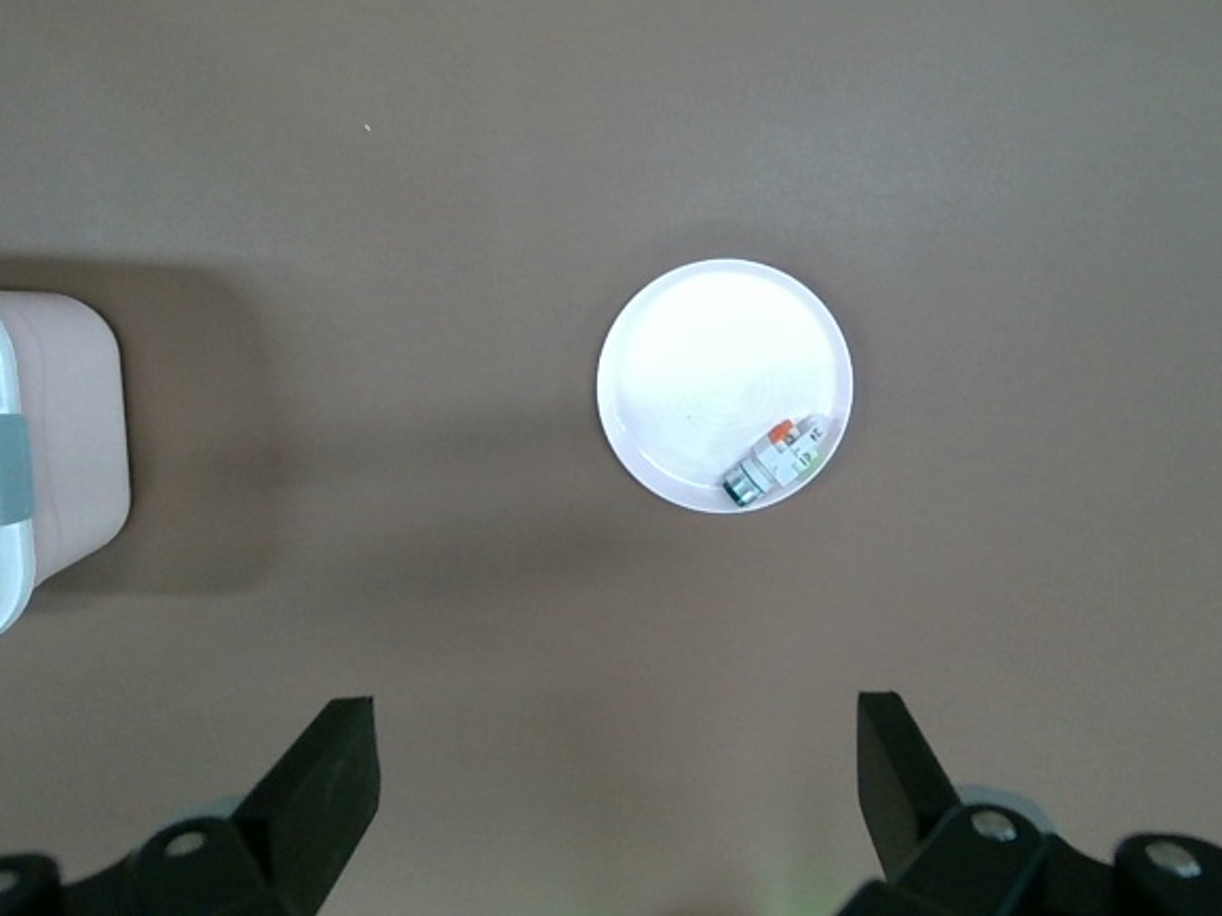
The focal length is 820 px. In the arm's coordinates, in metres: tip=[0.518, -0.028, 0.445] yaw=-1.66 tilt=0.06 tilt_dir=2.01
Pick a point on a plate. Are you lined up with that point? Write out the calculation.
Plate: at (724, 347)
Going straight down, the gripper lands at: (681, 406)
Offset right in the picture: about 0.032 m
Offset up in the picture: about 0.043 m
Picture right, in the arm's axes = (cos(yaw), sin(yaw)) = (cos(-1.66), sin(-1.66)) = (-0.089, -0.996)
Picture up, in the arm's axes = (-sin(yaw), cos(yaw)) = (0.996, -0.089)
Move = offset right * picture right + offset up * picture up = 0.032 * (-0.089, -0.996) + 0.043 * (0.996, -0.089) = (0.040, -0.036) m
New position = tip + move = (0.518, -0.028) + (0.040, -0.036) = (0.558, -0.064) m
Distance to move = sqrt(0.040^2 + (-0.036)^2) = 0.054 m
Lined up (within 0.02 m)? 0.054 >= 0.02, so no
